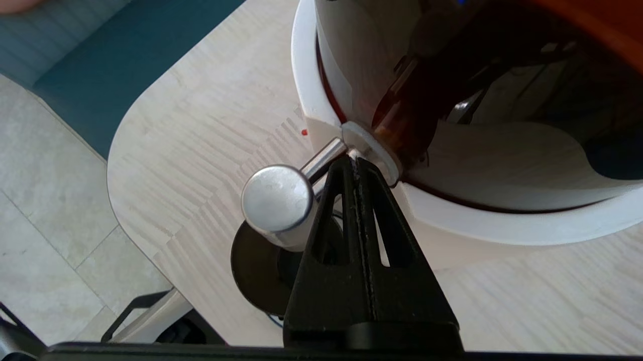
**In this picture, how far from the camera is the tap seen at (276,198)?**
113 millimeters.

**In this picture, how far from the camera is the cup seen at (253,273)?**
208 millimeters.

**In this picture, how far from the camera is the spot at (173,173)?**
408 millimeters.

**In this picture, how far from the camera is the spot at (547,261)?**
340 millimeters.

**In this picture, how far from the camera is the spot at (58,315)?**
1136 millimeters.

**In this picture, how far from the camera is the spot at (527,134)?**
87 millimeters.

